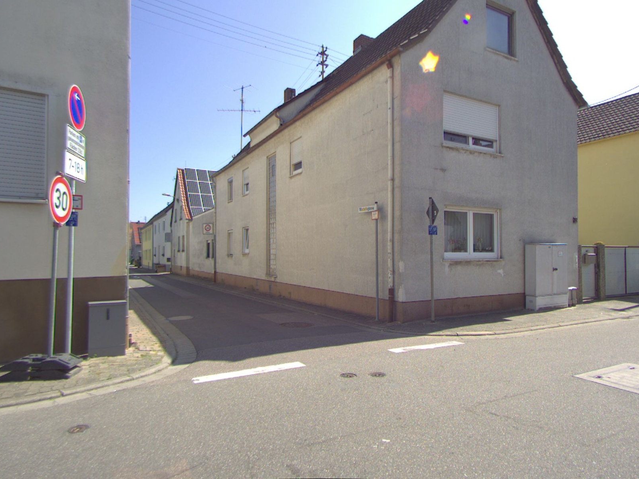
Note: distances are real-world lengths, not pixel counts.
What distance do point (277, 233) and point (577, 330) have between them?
10015 millimetres

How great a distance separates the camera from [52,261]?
573 centimetres

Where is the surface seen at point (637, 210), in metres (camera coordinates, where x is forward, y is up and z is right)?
(16.66, 1.18, 13.59)

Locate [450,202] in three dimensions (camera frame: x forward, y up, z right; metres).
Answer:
(9.69, 0.88, 3.24)

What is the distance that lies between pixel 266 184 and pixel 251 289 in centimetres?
428

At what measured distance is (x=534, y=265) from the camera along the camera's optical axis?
10.6 m

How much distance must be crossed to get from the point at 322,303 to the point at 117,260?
671cm

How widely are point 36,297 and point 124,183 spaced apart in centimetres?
202

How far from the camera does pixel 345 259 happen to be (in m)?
10.7

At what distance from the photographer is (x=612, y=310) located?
1015 centimetres

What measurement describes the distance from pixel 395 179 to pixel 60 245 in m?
6.49

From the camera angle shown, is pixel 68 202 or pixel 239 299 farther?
pixel 239 299

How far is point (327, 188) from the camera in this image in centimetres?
1157

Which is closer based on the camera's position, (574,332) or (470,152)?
(574,332)

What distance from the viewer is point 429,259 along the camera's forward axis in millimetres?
9318

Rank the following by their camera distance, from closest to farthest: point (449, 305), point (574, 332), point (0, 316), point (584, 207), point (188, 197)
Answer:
1. point (0, 316)
2. point (574, 332)
3. point (449, 305)
4. point (584, 207)
5. point (188, 197)

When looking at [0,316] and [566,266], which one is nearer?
[0,316]

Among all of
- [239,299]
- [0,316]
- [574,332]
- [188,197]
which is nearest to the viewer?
[0,316]

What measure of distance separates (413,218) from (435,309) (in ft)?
7.22

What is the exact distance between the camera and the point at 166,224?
41.9m

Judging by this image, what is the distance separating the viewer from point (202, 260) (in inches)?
1067

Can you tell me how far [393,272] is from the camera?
8.95 m

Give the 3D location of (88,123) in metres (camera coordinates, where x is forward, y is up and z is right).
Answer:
(6.03, 1.70, -3.50)
